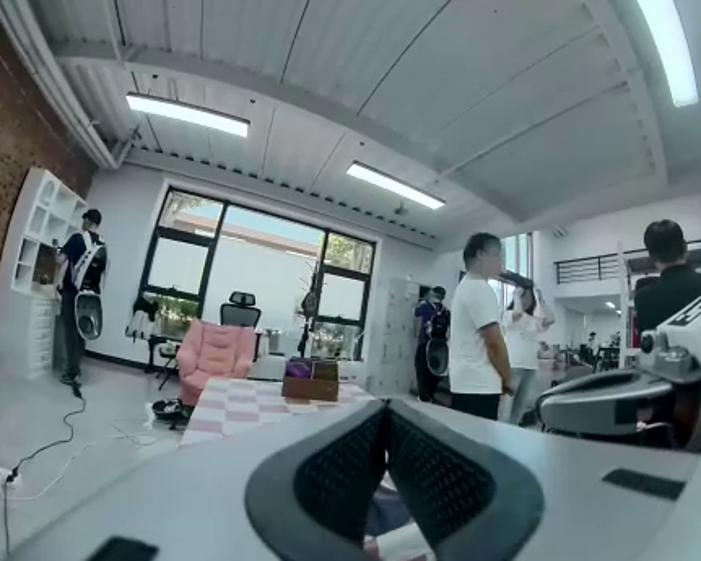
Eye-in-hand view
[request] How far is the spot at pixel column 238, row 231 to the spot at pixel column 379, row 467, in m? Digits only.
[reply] 4.08
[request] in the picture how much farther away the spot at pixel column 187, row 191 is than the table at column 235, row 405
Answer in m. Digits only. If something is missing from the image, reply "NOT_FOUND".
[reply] 2.74
